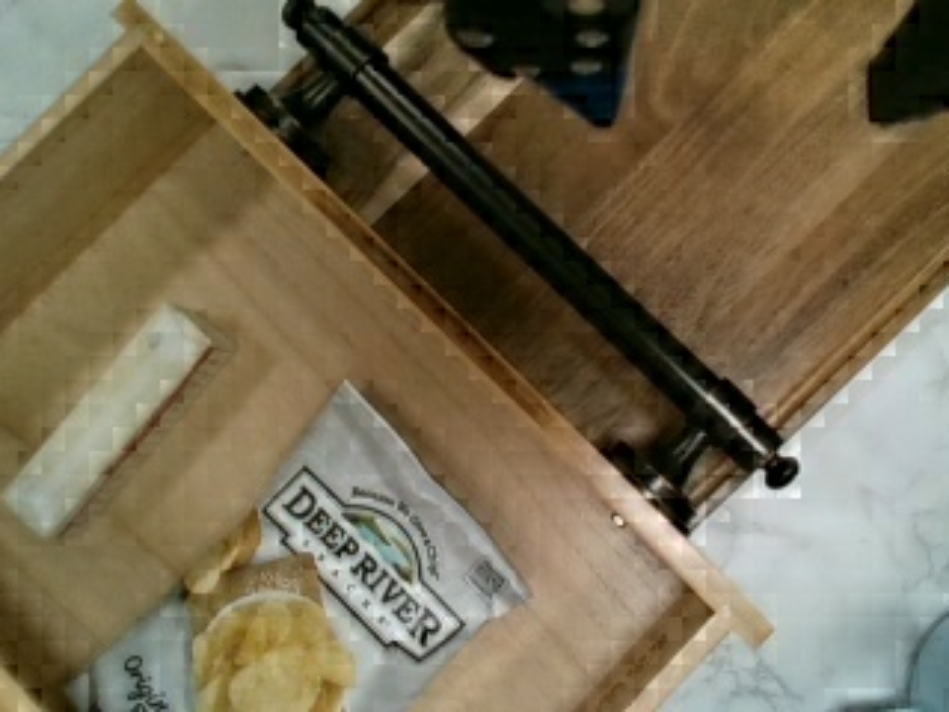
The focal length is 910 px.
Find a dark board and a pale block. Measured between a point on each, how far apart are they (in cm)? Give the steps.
Dark board: pixel (828, 238), depth ≈ 45.6 cm
Pale block: pixel (111, 422), depth ≈ 41.6 cm
Difference across the image ≈ 34.8 cm
Depth difference = 45.6 − 41.6 = 4.0 cm
Straight-line distance = √(difference across the image² + depth difference²) = √(34.8² + 4.0²) = 35.0 cm
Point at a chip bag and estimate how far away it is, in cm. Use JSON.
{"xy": [351, 574], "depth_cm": 40.0}
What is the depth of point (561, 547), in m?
0.431
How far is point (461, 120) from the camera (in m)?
0.474
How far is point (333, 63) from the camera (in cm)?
40.5
